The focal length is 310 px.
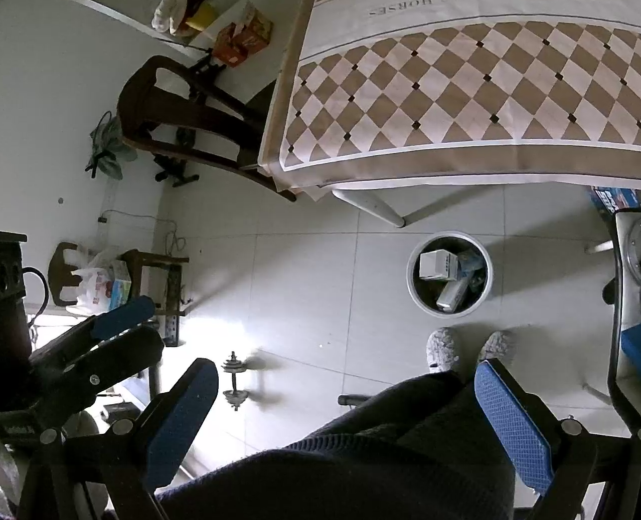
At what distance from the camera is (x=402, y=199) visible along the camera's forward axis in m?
1.200

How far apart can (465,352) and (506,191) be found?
0.616m

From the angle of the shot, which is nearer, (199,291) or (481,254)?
(481,254)

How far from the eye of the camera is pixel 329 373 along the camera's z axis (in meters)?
1.285

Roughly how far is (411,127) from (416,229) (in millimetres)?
769

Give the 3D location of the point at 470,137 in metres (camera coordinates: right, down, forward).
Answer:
(0.207, -0.176, 0.374)

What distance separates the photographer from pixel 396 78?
45.1 centimetres

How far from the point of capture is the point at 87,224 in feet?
5.529

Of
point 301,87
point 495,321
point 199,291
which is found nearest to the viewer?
point 301,87

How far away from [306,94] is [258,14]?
79.13 inches

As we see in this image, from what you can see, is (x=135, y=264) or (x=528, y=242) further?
(x=135, y=264)

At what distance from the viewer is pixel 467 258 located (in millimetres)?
831

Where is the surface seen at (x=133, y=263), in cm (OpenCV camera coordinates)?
(-114.5, 1.0, 164.2)

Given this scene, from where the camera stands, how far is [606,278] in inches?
28.35

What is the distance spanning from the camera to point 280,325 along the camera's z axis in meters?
1.466

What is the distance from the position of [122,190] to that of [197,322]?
114.0cm

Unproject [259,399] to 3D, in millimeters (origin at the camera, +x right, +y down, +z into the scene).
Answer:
(-333, 729, 1498)

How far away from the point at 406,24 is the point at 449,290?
0.693 m

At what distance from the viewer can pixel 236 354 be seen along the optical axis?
1.620m

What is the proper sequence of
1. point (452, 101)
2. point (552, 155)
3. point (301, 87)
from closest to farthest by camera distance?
1. point (552, 155)
2. point (452, 101)
3. point (301, 87)

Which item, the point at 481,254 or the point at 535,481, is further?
the point at 481,254

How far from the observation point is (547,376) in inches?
31.43

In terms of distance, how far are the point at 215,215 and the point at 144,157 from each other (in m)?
0.899
